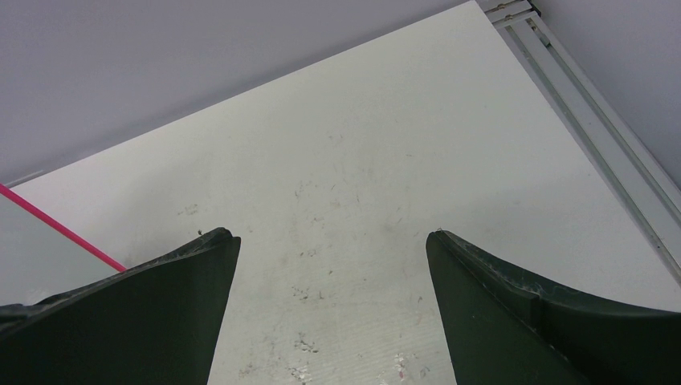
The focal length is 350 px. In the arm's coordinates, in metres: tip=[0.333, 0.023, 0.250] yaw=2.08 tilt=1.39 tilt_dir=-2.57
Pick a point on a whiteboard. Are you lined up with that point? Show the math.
Whiteboard: at (405, 140)
Going straight down, the gripper lands at: (412, 322)
Error right in the picture ≈ 0.014 m
Error up in the picture ≈ 0.228 m
Picture right, in the arm's axes = (cos(yaw), sin(yaw)) = (cos(2.08), sin(2.08)) = (-0.487, 0.873)
Picture up, in the arm's axes = (-sin(yaw), cos(yaw)) = (-0.873, -0.487)
Move = error right * picture right + error up * picture up = 0.014 * (-0.487, 0.873) + 0.228 * (-0.873, -0.487) = (-0.206, -0.099) m
Goal = tip + move = (0.333, 0.023) + (-0.206, -0.099) = (0.127, -0.076) m
Length of the move = sqrt((-0.206)^2 + (-0.099)^2) = 0.229 m
Lined up (within 0.02 m)? 0.229 >= 0.02, so no
